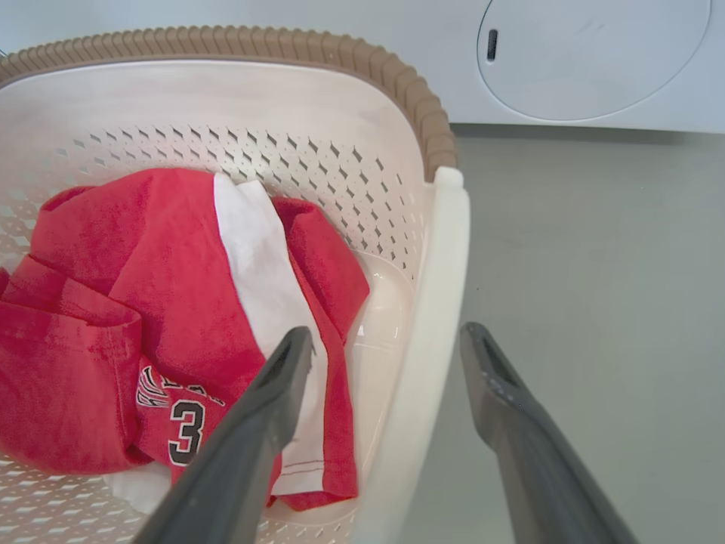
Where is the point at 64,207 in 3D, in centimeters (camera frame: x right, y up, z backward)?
(-17.1, 3.7, -21.3)

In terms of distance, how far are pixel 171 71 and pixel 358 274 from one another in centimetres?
13.8

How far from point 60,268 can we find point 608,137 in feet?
1.173

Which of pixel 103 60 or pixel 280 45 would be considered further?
pixel 103 60

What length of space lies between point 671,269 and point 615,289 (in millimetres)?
36

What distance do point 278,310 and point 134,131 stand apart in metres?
0.126

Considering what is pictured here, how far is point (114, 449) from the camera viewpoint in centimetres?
18.7

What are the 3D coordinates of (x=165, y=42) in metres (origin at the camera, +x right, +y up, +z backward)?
(-0.079, 0.092, -0.147)

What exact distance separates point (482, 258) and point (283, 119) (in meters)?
0.151

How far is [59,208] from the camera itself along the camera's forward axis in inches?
8.40

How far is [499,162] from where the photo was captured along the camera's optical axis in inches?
10.27

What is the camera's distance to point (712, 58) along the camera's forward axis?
6.17 inches

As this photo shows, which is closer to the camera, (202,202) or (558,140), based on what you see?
(202,202)

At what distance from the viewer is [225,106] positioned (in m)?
0.170

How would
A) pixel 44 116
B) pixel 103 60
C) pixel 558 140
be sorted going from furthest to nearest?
pixel 558 140 → pixel 44 116 → pixel 103 60

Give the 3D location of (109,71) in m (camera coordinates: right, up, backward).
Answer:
(-0.117, 0.092, -0.169)

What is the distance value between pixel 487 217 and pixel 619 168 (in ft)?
0.317

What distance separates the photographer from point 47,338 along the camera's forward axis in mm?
192

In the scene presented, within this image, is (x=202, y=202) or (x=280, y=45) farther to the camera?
(x=202, y=202)

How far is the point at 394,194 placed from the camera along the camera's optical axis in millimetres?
169

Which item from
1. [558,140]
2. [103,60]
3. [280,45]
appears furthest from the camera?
[558,140]

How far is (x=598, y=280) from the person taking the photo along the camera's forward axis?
0.222 metres

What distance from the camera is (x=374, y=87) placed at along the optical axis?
0.416ft
